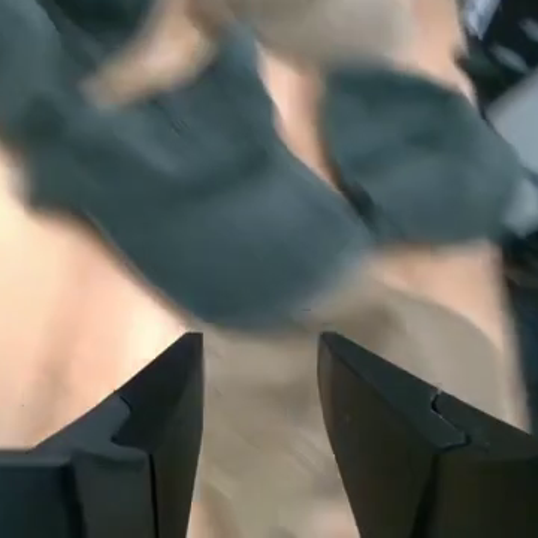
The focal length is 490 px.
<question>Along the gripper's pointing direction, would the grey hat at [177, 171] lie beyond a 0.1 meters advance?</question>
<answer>yes</answer>
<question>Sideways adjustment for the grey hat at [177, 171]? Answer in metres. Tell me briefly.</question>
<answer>0.036 meters to the left, approximately.</answer>
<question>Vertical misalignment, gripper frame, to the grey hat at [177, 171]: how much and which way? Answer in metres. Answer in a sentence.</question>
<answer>That's 0.014 meters up, gripper frame.</answer>
